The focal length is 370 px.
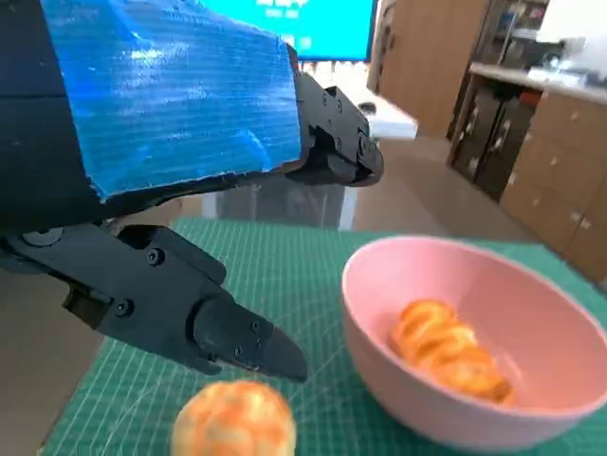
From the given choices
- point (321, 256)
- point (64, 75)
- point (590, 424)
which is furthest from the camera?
point (321, 256)

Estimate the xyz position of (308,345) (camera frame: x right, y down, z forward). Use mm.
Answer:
(6, 108, 350)

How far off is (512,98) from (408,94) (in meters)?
1.053

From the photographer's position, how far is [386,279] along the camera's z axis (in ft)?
1.126

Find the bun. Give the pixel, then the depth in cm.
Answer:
(234, 420), 21.4 cm

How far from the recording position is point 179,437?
0.710 feet

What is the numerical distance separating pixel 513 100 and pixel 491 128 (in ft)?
0.799

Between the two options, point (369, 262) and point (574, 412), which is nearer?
point (574, 412)

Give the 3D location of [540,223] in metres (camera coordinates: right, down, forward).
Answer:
(1.365, -0.038, 2.118)

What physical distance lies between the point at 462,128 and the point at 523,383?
3086 mm

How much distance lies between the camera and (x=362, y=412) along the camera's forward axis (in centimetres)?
29.3

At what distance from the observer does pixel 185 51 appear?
64 millimetres

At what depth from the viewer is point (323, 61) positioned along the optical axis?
39.77 inches

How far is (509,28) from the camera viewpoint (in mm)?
2870

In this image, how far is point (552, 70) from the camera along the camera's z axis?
2534 mm

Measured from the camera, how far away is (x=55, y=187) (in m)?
0.055

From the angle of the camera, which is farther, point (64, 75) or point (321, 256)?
point (321, 256)

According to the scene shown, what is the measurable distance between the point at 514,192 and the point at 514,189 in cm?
1.9
